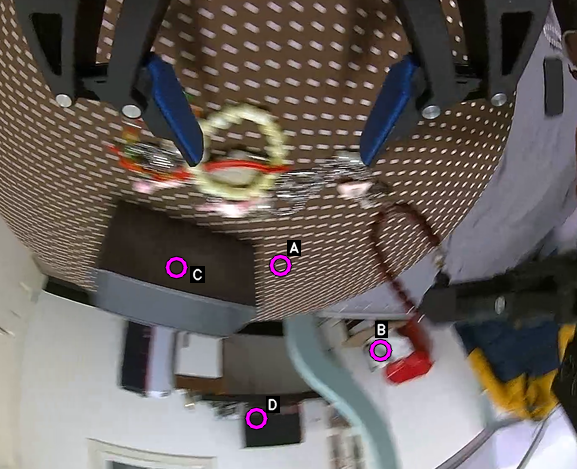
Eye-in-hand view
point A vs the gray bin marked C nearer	The gray bin marked C
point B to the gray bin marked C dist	162 centimeters
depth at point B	147 centimeters
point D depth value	161 centimeters
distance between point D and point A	194 centimeters
